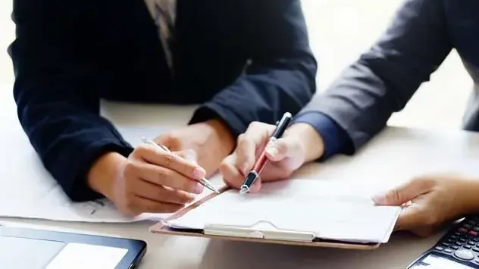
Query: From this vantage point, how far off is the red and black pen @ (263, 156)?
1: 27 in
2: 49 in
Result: 2
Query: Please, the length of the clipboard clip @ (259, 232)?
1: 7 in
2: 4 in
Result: 2
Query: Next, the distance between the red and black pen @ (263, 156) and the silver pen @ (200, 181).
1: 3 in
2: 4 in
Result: 1
